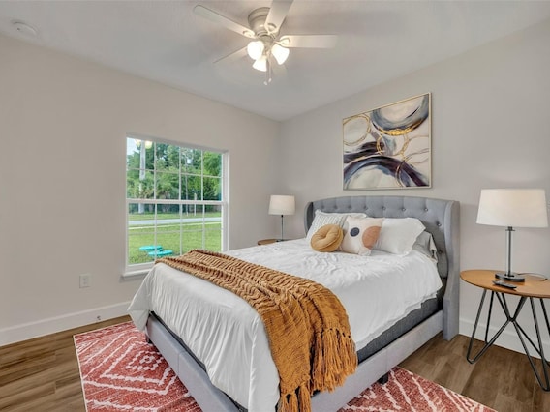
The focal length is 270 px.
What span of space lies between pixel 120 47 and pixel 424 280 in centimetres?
331

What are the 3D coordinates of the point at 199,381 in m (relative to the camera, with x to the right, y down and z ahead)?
(-0.40, 0.94, 1.44)

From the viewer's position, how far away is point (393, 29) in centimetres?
218

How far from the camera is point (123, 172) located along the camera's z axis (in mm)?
2931

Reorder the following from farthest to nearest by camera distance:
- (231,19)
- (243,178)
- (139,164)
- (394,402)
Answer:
(243,178) > (139,164) > (231,19) > (394,402)

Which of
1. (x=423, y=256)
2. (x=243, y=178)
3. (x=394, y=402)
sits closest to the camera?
(x=394, y=402)

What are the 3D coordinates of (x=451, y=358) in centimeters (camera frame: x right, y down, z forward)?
(137, 118, 211)

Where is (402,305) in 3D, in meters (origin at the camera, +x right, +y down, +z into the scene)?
(0.88, 0.69, 1.88)

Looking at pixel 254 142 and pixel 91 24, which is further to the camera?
pixel 254 142

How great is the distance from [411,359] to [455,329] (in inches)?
26.8

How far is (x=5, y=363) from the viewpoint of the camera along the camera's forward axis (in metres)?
2.02

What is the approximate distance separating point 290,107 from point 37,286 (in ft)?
11.6

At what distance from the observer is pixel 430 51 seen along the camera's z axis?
2505 mm

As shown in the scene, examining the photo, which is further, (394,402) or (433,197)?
(433,197)

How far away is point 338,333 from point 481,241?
1.91m

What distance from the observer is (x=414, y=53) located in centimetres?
253

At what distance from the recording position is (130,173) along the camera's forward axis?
3.07 metres

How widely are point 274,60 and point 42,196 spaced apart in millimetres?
2489

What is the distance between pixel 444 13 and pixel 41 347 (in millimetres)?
4130

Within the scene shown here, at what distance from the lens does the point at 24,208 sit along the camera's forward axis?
2387 millimetres

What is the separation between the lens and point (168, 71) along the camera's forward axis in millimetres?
2868

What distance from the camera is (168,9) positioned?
196cm

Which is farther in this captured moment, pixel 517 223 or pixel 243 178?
pixel 243 178
